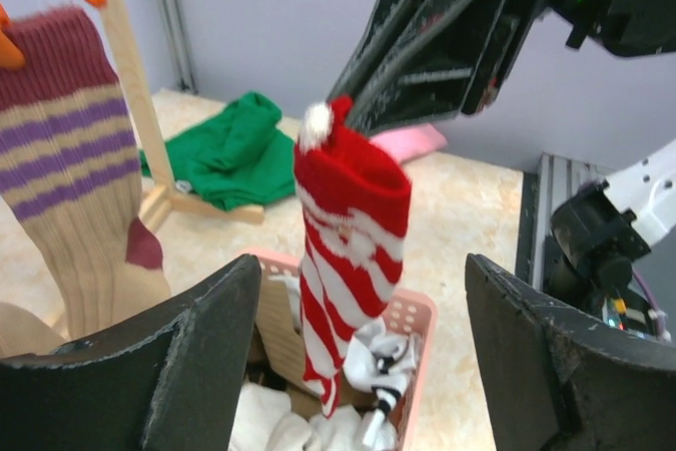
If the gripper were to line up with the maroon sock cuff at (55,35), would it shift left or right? left
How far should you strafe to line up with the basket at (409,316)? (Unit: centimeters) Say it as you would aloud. five centimetres right
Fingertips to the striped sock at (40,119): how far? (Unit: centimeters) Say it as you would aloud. twenty centimetres
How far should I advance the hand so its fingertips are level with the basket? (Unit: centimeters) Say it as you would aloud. twelve centimetres
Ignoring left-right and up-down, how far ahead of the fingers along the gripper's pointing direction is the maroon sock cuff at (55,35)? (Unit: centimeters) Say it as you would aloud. twelve centimetres
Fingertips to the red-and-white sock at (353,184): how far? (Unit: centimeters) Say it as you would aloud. three centimetres
